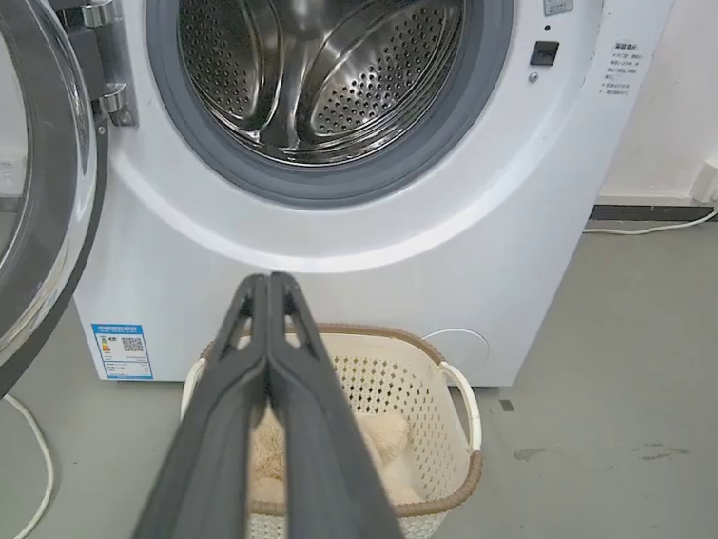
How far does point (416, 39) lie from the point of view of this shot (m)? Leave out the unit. 0.700
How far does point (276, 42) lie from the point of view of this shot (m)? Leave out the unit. 0.745
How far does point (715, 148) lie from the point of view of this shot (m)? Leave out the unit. 1.162
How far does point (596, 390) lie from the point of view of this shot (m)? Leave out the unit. 0.783
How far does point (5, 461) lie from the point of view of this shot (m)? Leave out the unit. 0.546
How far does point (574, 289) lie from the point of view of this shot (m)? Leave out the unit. 0.994
